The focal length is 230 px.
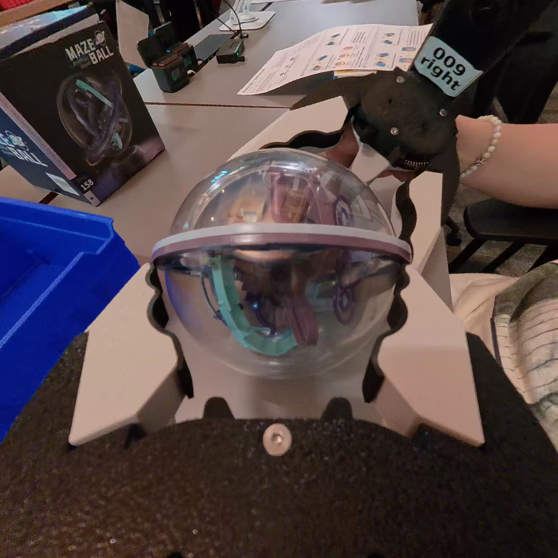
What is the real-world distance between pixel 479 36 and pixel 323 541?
0.222 m

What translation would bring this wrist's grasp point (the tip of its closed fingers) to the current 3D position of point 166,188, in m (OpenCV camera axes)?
(-0.180, -0.130, 0.221)

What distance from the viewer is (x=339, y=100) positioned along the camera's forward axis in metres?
0.172

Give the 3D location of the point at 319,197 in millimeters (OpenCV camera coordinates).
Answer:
(20, -41, 116)

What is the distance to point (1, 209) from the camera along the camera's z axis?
0.751ft

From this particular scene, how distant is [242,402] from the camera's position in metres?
0.202

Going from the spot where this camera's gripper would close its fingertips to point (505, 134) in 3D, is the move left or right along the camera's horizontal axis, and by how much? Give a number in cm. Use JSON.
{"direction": "right", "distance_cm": 24.9}

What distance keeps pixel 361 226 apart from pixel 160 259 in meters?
0.102

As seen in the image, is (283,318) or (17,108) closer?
(283,318)

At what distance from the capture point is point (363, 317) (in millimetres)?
123

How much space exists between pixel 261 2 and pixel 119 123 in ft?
3.995

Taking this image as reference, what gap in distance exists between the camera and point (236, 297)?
110mm

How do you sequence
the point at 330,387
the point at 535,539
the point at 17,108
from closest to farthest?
the point at 535,539, the point at 330,387, the point at 17,108

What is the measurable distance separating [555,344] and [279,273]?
25.0 cm

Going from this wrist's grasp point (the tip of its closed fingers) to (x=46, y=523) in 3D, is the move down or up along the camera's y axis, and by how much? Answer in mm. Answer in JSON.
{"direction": "down", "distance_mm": 58}

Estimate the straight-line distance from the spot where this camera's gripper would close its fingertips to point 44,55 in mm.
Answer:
368

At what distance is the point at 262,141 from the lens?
163mm

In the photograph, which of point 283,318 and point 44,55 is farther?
point 44,55

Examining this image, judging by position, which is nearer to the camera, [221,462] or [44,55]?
[221,462]

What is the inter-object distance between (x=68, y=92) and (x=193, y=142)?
0.185 meters

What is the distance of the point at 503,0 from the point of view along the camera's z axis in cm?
11.0

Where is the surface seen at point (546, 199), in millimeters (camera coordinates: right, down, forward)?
(327, -97, 287)

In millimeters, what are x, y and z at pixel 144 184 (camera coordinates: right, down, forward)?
(-221, -156, 385)

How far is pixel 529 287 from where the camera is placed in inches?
9.82

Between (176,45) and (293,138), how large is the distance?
2.402 feet

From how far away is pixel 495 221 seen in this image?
335 mm

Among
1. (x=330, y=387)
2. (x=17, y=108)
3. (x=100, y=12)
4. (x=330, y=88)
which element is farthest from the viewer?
(x=100, y=12)
